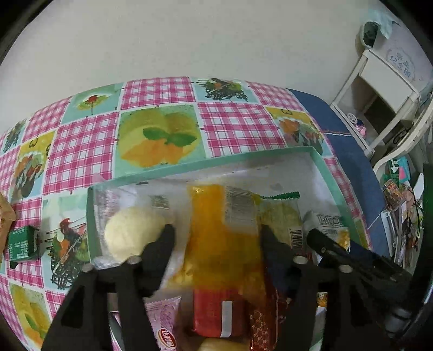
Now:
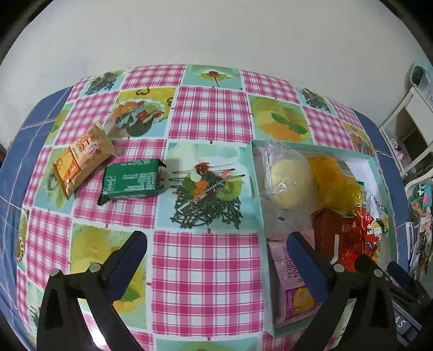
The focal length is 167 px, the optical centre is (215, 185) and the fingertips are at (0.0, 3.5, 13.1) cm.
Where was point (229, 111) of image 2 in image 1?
[92, 145]
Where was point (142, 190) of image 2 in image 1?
[23, 258]
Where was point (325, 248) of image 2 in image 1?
[201, 327]
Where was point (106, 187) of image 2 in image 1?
[10, 254]
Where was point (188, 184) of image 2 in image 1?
[56, 245]
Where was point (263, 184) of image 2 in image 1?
[99, 246]
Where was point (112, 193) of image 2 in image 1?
[13, 260]
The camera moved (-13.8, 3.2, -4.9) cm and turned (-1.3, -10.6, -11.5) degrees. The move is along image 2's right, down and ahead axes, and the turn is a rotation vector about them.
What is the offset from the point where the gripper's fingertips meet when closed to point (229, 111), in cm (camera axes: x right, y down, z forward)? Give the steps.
Same point in image 1: (92, 145)
Lens distortion: too large to triangulate
Depth by eye ~ 24.8 cm
Right of the camera ~ 2.3 cm
Down from the camera ~ -11.7 cm
From the fingertips = (right, down, depth) - fingertips = (2.3, -11.7, 24.8) - (0.0, 3.5, 13.1) = (2.3, -15.2, 11.7) cm
If I closed now, would that point be between the fingertips? no
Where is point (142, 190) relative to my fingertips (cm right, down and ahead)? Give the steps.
Same point in image 1: (23, 258)
Lens distortion: too large to triangulate
Depth by eye ~ 16.2 cm
Right of the camera ~ -7.6 cm
Down from the camera ~ 0.6 cm
From the fingertips = (right, down, depth) - fingertips = (-7.6, 0.6, 16.2) - (0.0, 3.5, 13.1) = (-7.6, -2.9, 3.1) cm
If I closed now, would that point be between the fingertips? no
